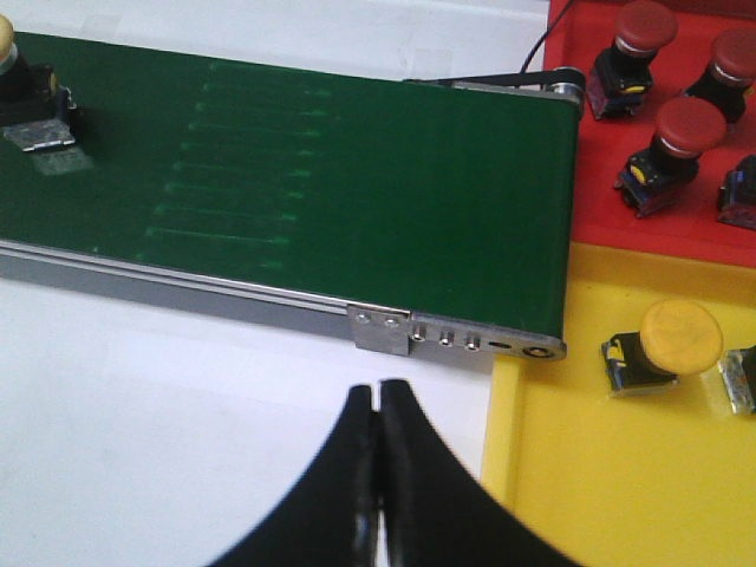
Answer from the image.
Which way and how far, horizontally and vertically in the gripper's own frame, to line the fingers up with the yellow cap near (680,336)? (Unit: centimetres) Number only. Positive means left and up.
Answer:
[-14, -6]
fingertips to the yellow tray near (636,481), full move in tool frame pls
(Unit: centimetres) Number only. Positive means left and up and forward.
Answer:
[-14, -15, 17]
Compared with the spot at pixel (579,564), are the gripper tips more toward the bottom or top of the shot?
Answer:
top
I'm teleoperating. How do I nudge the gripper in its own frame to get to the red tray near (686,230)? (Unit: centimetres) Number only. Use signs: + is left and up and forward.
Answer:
[-20, -4, 27]
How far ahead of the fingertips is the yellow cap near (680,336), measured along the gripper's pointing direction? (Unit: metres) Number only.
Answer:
0.16
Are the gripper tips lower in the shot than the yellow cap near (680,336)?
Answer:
yes
